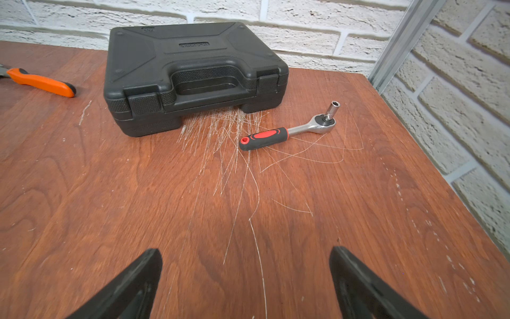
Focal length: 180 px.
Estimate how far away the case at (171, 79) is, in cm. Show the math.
Physical span ~ 21.2 cm
Edges: (104, 83), (288, 74)
Span in pixels = sqrt((288 - 104)**2 + (83 - 74)**2) = 184 px
Distance from the camera = focal length * physical span / span in pixels = 180 * 21.2 / 184 = 20.7 cm
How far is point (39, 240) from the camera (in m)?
0.150
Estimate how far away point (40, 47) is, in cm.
34.7
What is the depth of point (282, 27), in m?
0.379
